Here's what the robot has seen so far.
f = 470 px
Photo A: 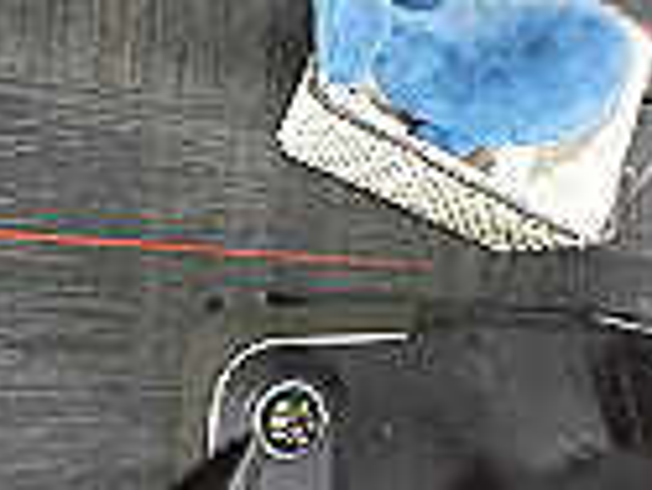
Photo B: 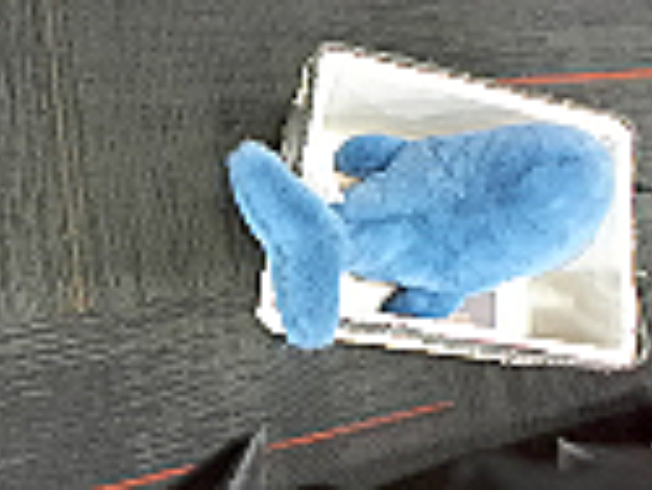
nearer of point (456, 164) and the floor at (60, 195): point (456, 164)
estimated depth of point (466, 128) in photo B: 21.8 in
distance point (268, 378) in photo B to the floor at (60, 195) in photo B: 12.9 in
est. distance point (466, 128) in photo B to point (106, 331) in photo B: 18.9 in
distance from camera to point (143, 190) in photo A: 22.9 in
